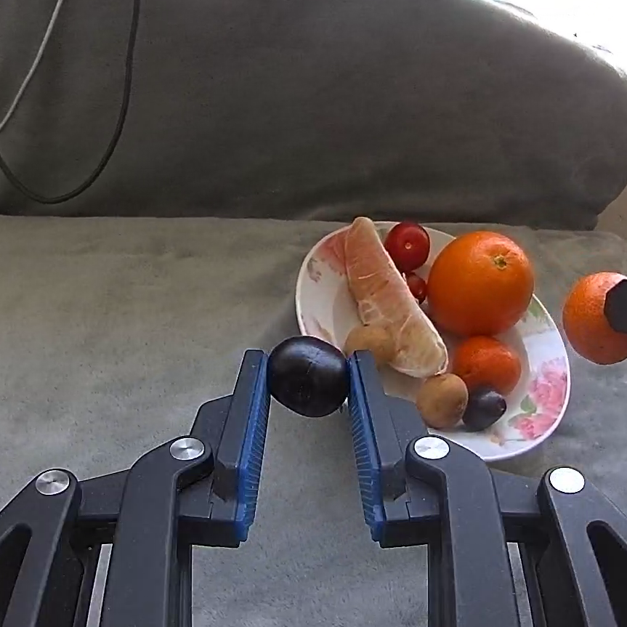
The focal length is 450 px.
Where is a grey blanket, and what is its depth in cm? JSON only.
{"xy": [27, 347], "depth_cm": 19.5}
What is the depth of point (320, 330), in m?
0.227
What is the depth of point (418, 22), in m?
0.278
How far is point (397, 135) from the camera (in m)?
0.339
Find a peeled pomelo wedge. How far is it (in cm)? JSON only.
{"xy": [391, 307], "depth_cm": 24.8}
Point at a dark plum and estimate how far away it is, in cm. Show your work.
Position in the image: (307, 374)
Endpoints: (308, 336), (308, 417)
Apparent span = 417 − 336 = 81 px
Physical span ≈ 2.2 cm
Depth = focal length × physical span ÷ apparent span = 450 × 2.2 ÷ 81 = 12.2 cm
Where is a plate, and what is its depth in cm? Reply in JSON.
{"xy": [547, 394], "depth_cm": 22.7}
